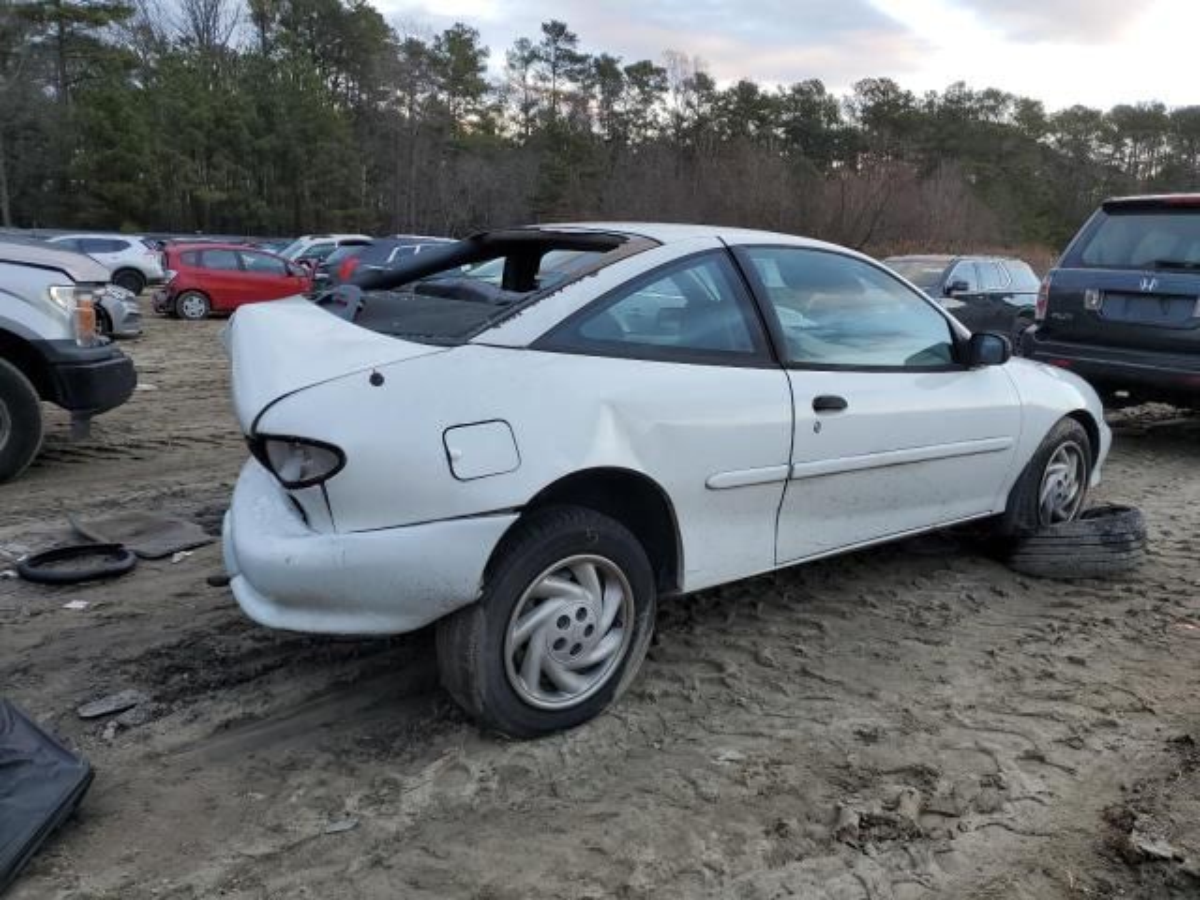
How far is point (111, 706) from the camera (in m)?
3.416
